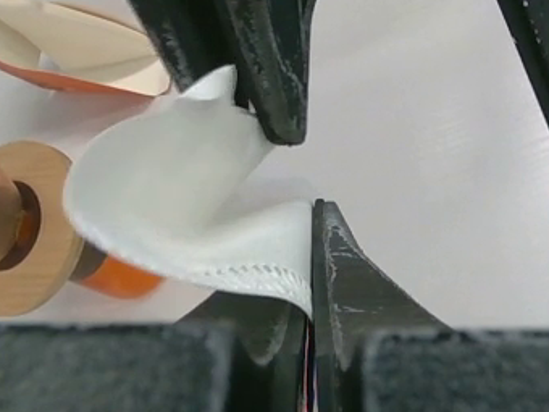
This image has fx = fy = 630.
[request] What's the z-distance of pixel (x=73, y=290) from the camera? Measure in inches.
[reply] 23.0 inches
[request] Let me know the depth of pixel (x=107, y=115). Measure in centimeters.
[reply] 60.6 centimeters
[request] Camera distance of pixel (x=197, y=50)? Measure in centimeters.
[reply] 12.0 centimeters
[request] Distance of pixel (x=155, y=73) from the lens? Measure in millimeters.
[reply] 585 millimeters
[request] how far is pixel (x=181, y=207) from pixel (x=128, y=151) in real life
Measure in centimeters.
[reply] 1.6 centimeters
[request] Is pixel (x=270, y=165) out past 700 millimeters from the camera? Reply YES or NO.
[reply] NO
